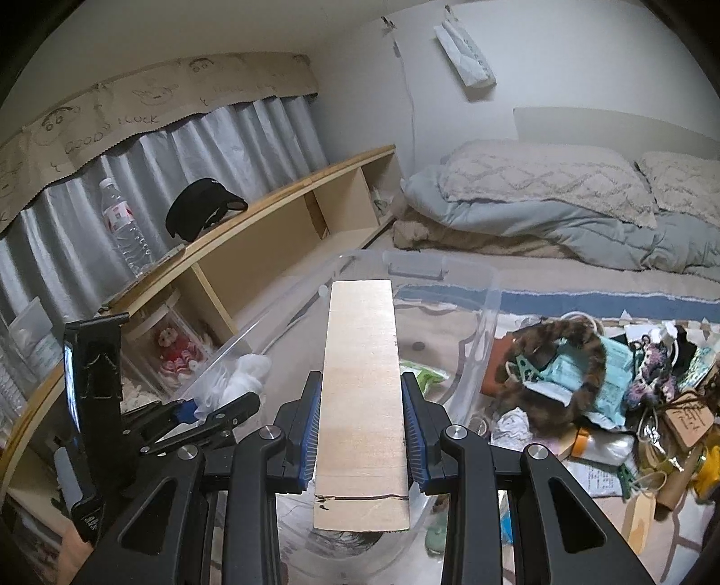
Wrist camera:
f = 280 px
Query: Report the depth value at the point at <265, 168>. (in inches) Roughly is fine. Number only.
Result: 37
Query: Report the depth value at the point at <492, 135>. (in inches) Roughly is fine. Number only.
Result: 35
Query: Report the depth value at the point at <311, 249>. (in inches) Roughly is fine. Number only.
Result: 43
Query: Report the depth value at the point at <220, 216>. (in inches) Roughly is fine. Number only.
Result: 21
Query: Report the depth value at the point at <182, 114>. (in inches) Roughly is fine. Number only.
Result: 23
